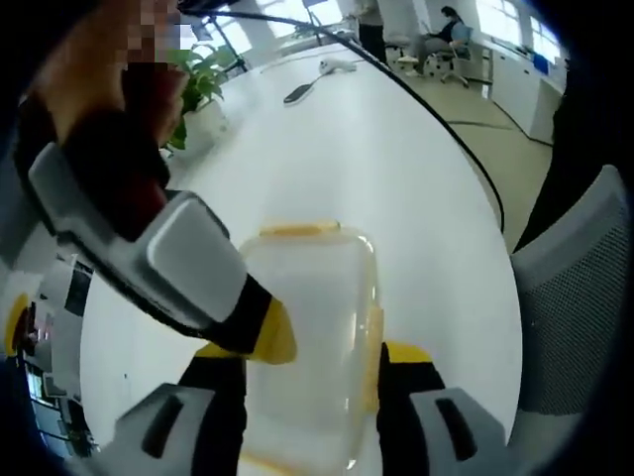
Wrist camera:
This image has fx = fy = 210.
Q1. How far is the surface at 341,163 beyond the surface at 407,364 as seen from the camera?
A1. It's 0.201 m farther away.

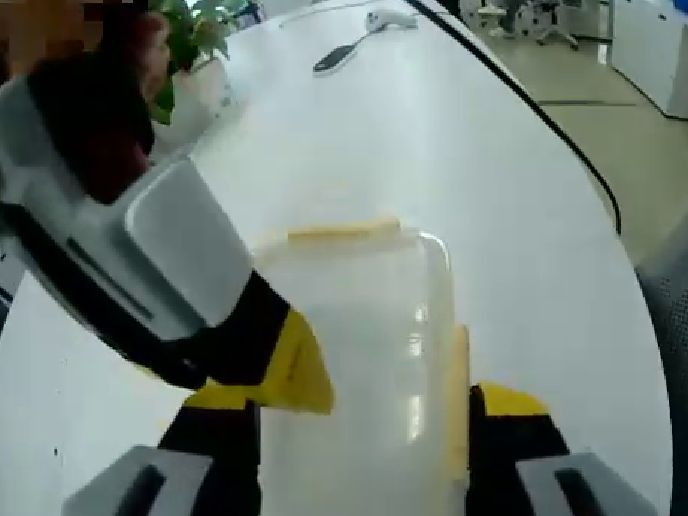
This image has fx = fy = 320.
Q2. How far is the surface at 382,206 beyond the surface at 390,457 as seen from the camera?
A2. It's 0.111 m farther away.

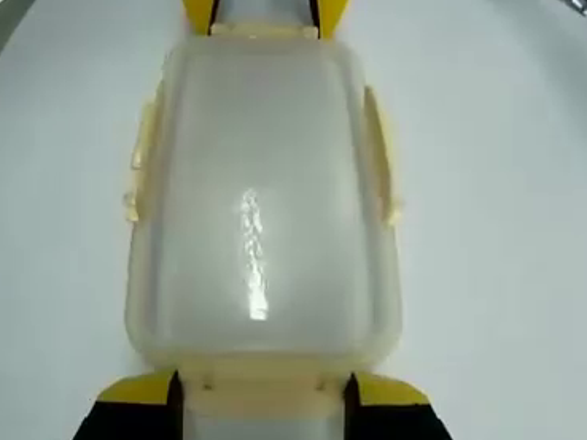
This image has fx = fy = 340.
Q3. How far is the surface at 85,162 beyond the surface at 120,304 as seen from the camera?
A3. It's 0.022 m farther away.

